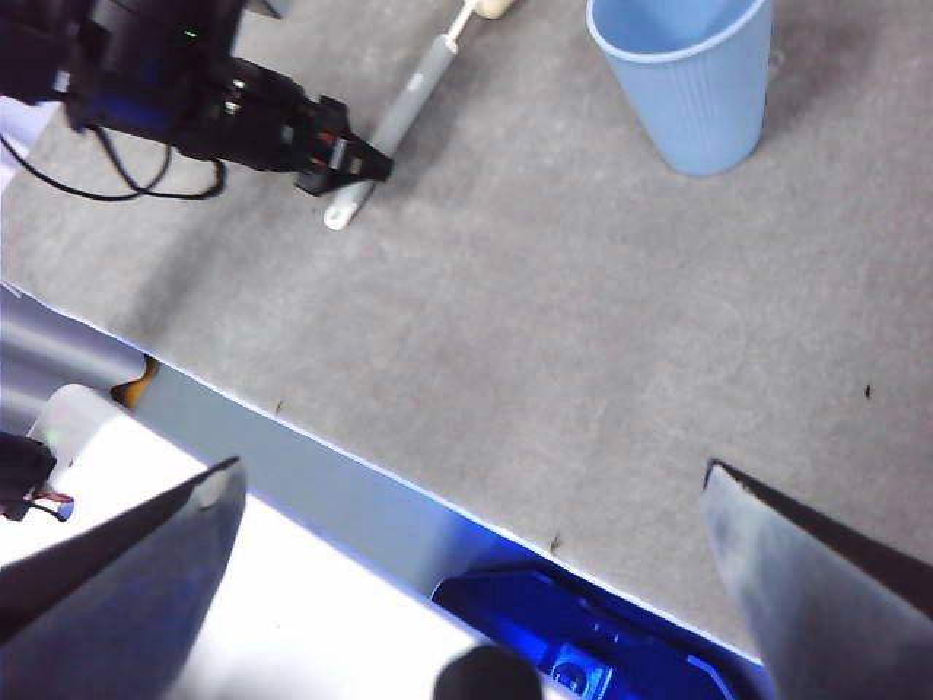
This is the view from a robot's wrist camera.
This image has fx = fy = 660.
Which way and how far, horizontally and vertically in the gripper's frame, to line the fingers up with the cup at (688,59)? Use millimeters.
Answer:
It's 89 millimeters to the right and 85 millimeters up.
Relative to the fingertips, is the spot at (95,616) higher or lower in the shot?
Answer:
In the shot, the spot at (95,616) appears lower than the fingertips.
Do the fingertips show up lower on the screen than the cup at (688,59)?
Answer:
Yes.
